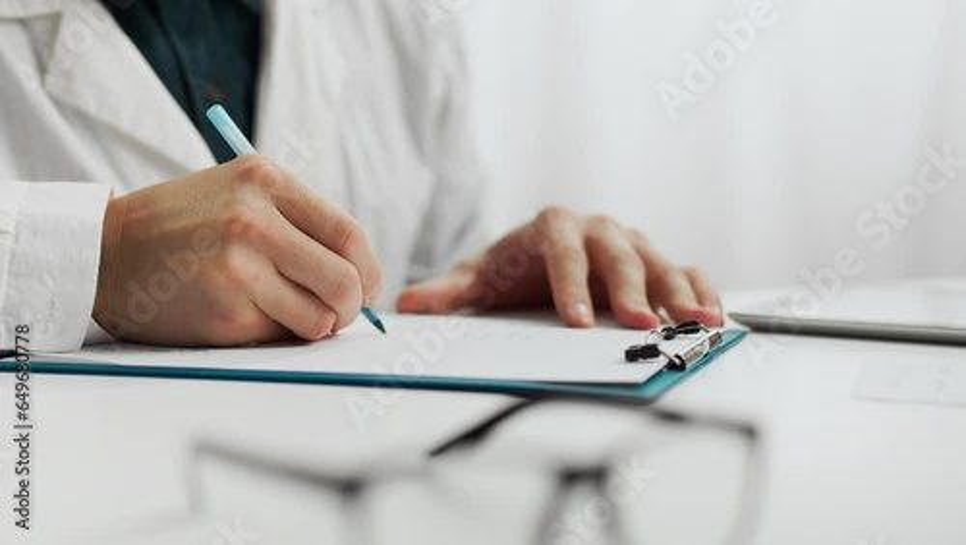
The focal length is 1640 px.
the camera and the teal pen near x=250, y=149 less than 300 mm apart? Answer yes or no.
no

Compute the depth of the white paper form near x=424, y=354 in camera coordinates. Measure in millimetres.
701 mm

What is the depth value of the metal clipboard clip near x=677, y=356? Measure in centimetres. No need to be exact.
68 cm

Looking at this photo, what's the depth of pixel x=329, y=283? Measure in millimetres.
735 mm

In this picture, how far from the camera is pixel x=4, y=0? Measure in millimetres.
913 mm

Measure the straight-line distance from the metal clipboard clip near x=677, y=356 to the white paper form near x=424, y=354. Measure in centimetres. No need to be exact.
11 cm

